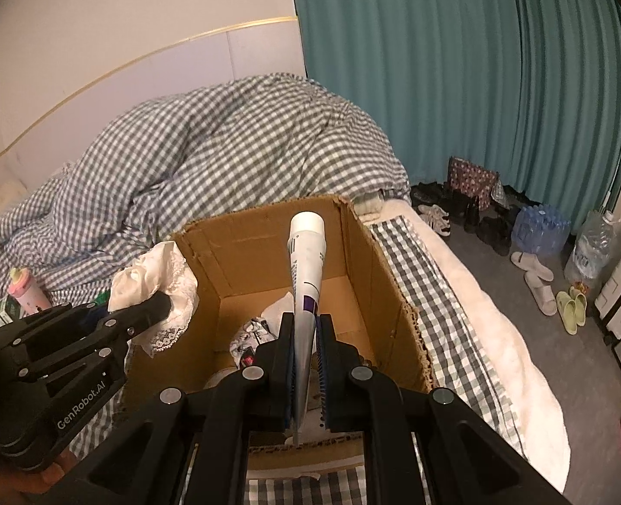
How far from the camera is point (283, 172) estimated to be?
18.27 inches

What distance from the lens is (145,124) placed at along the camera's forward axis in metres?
0.405

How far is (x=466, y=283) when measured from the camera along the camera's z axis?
1.164 ft

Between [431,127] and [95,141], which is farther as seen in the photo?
[431,127]

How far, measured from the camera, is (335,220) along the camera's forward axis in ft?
1.110

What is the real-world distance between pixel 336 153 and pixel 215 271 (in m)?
0.293

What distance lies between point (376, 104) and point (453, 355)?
1355 mm

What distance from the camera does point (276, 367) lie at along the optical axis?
8.2 centimetres

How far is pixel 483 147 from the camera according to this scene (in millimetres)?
1497

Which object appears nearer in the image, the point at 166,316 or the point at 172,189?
the point at 166,316

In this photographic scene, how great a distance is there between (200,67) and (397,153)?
1.195 meters

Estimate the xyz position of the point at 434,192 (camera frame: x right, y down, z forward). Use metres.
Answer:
(0.813, -0.391, 1.583)

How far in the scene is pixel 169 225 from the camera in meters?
0.457

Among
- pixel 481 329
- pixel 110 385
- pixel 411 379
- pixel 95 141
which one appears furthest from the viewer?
pixel 95 141

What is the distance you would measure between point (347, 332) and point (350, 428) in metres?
0.280

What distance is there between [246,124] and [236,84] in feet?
0.415

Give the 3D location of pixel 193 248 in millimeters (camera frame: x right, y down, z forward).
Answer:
(-159, -6, 340)

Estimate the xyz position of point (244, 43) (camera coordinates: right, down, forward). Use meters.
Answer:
(-0.295, -0.955, 0.914)

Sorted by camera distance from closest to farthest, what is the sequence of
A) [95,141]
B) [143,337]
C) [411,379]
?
[143,337] < [411,379] < [95,141]

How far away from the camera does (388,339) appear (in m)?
0.229

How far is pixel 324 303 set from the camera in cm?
37.8

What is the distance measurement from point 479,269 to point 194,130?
132.3 centimetres

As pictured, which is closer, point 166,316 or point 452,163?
point 166,316
